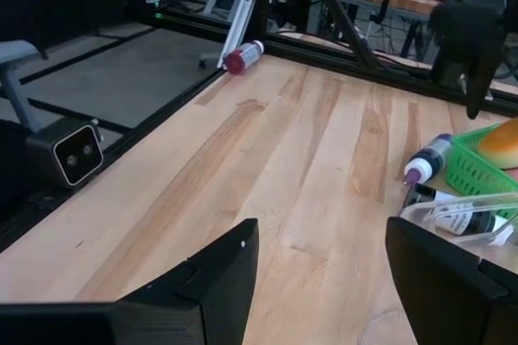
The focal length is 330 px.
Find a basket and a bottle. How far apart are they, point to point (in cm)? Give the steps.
Basket: at (475, 177), depth ≈ 36.1 cm
Bottle: at (425, 165), depth ≈ 36.7 cm
Difference in the image plane ≈ 5.5 cm
Depth difference = 36.7 − 36.1 = 0.6 cm
Distance = √(difference in the image plane² + depth difference²) = √(5.5² + 0.6²) = 5.5 cm
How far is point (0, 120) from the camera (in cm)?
56.1
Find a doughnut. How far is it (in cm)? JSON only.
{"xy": [515, 145], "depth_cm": 33.3}
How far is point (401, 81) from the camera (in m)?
0.592
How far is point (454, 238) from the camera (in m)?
0.320
